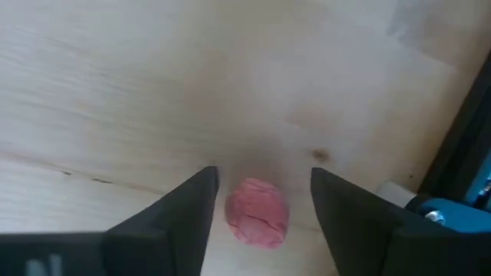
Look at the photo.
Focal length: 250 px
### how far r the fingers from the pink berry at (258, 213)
around 2.3 centimeters

